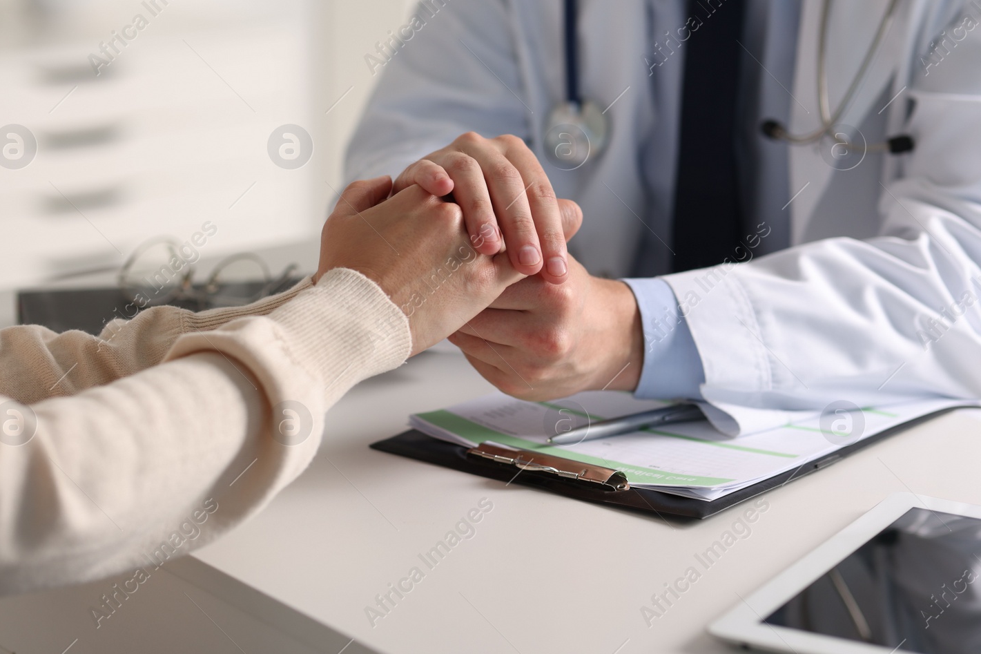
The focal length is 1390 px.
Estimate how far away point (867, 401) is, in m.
0.80
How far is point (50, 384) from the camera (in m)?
0.69
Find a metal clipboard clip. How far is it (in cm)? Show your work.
Location: (553, 465)
Endpoints: (467, 449), (627, 482)
Apparent span = √((627 - 467)² + (482 - 449)²) = 163 px
Actual span ≈ 8.0 cm
Depth = focal length · actual span / apparent span = 1390 · 8.0 / 163 = 68.2 cm
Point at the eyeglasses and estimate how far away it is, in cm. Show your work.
Location: (180, 287)
Endpoints: (119, 272), (293, 283)
Apparent span = √((293 - 119)² + (283 - 272)²) = 174 px
Actual span ≈ 11.6 cm
Depth = focal length · actual span / apparent span = 1390 · 11.6 / 174 = 92.7 cm
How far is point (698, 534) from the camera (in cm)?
63.0
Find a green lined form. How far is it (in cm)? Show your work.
Location: (666, 444)
Endpoints: (410, 422), (958, 405)
Apparent span = √((958 - 410)² + (422 - 405)²) = 548 px
Actual span ≈ 28.8 cm
Depth = focal length · actual span / apparent span = 1390 · 28.8 / 548 = 73.1 cm
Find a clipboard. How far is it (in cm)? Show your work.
Location: (591, 484)
Endpoints: (375, 449), (953, 409)
Apparent span = √((953 - 375)² + (449 - 409)²) = 579 px
Actual span ≈ 28.5 cm
Depth = focal length · actual span / apparent span = 1390 · 28.5 / 579 = 68.4 cm
